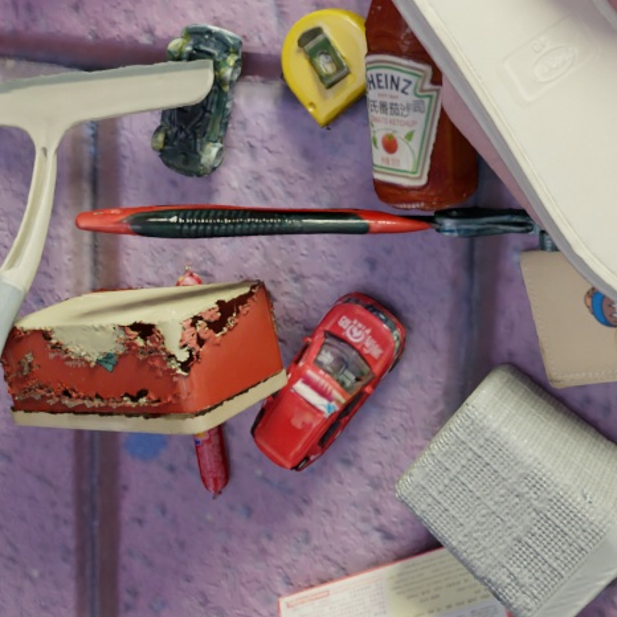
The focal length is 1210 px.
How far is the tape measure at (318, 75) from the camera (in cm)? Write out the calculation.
Endpoints: (325, 8), (325, 127)
Actual span ≈ 6.7 cm
Apparent span = 127 − 8 = 119 px
Distance from the camera = focal length × actual span ÷ apparent span = 1210 × 6.7 ÷ 119 = 68.1 cm
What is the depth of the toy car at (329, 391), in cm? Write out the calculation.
Endpoints: (386, 306), (267, 458)
Actual span ≈ 11.4 cm
Apparent span = √((386 − 267)² + (458 − 306)²) = 193 px
Distance from the camera = focal length × actual span ÷ apparent span = 1210 × 11.4 ÷ 193 = 71.5 cm
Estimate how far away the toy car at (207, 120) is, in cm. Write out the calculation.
Endpoints: (210, 25), (184, 175)
Actual span ≈ 8.9 cm
Apparent span = √((210 − 184)² + (175 − 25)²) = 152 px
Distance from the camera = focal length × actual span ÷ apparent span = 1210 × 8.9 ÷ 152 = 70.8 cm
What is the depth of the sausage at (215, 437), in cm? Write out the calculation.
Endpoints: (184, 273), (218, 495)
Actual span ≈ 14.1 cm
Apparent span = √((218 − 184)² + (495 − 273)²) = 225 px
Distance from the camera = focal length × actual span ÷ apparent span = 1210 × 14.1 ÷ 225 = 75.8 cm
